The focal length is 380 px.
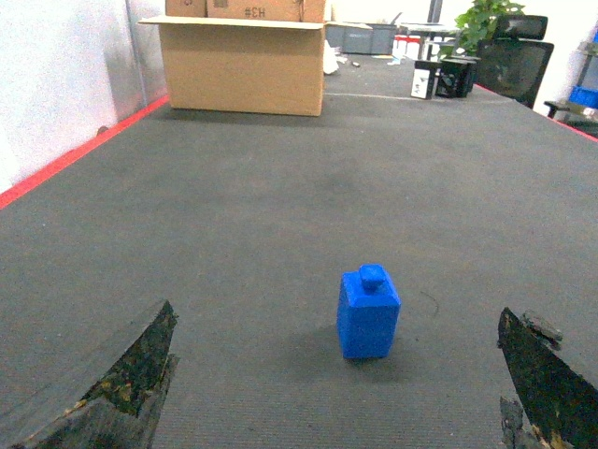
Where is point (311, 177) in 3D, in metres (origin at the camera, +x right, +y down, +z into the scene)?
(0.007, -0.111, 0.731)

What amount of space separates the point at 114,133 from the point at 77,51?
18.5 centimetres

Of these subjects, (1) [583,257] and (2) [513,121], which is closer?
(1) [583,257]

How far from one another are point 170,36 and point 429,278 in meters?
0.969

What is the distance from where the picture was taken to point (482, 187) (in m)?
0.728

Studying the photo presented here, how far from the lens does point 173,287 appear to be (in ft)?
1.412

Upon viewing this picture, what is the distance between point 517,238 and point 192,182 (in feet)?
1.795

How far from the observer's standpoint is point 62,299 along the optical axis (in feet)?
1.336

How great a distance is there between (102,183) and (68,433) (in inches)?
27.72

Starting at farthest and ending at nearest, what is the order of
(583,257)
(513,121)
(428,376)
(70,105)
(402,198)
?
1. (513,121)
2. (70,105)
3. (402,198)
4. (583,257)
5. (428,376)

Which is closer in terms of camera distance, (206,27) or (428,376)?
(428,376)

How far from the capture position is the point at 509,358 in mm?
98

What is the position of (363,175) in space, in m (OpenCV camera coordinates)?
(0.108, -0.117, 0.747)

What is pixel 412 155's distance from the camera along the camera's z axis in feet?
2.830

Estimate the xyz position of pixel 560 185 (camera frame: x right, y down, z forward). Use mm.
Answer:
(504, -98, 750)

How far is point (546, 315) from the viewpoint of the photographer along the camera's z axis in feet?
1.365

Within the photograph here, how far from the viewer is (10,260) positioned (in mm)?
464

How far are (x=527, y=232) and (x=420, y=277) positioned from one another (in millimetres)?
234

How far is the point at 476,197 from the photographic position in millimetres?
682

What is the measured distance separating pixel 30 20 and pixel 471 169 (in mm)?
901

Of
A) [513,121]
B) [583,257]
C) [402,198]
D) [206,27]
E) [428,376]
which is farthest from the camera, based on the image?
[513,121]

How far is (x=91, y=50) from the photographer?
2.850 feet

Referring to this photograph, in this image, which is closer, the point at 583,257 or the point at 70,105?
the point at 583,257
